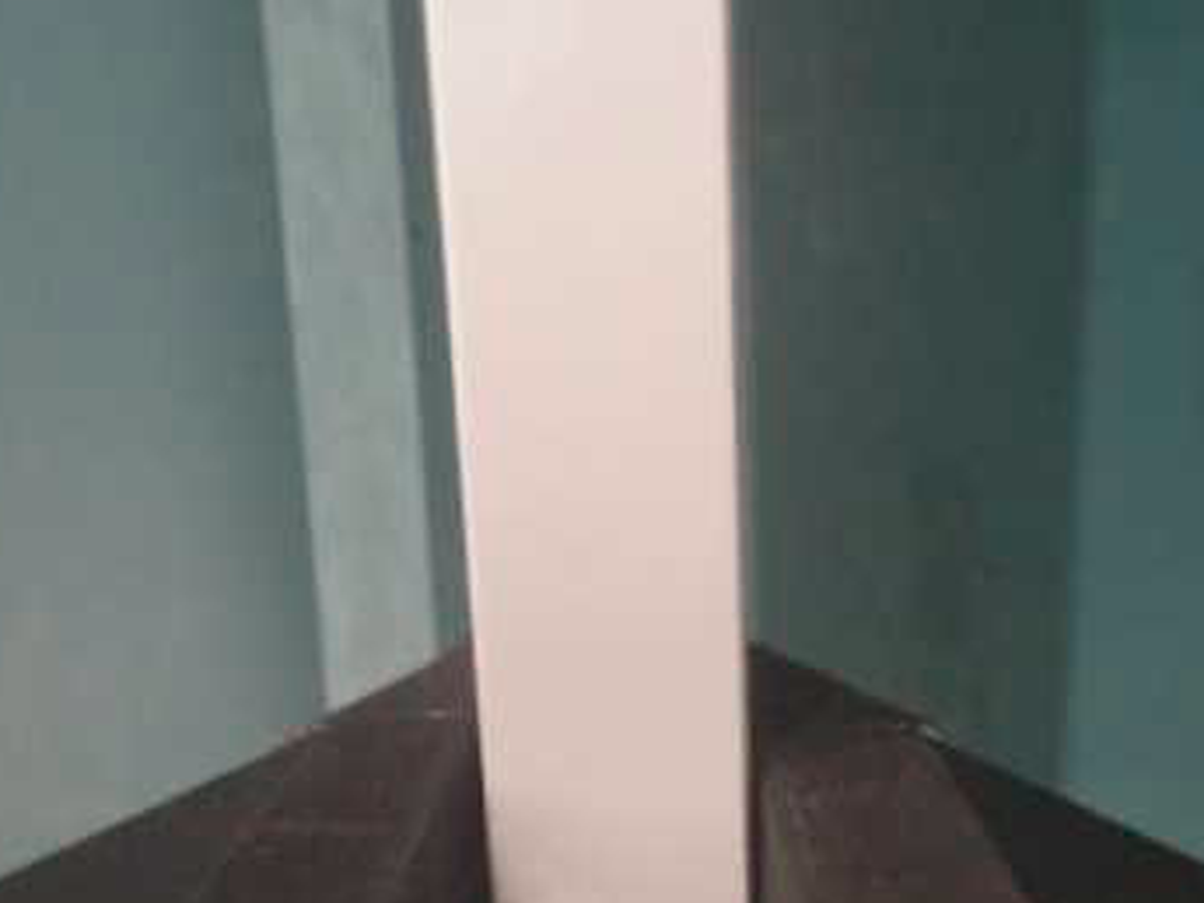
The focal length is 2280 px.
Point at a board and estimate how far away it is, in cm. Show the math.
Position in the image: (589, 243)
Edges: (467, 540), (740, 530)
Size in the image = sqrt((740 - 467)^2 + (540 - 530)^2) = 273 px
Actual size ≈ 1.4 cm
Distance from the camera = focal length * actual size / size in the image = 2280 * 1.4 / 273 = 11.7 cm
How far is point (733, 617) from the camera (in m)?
0.121
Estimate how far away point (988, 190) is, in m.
0.216
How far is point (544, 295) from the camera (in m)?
0.116
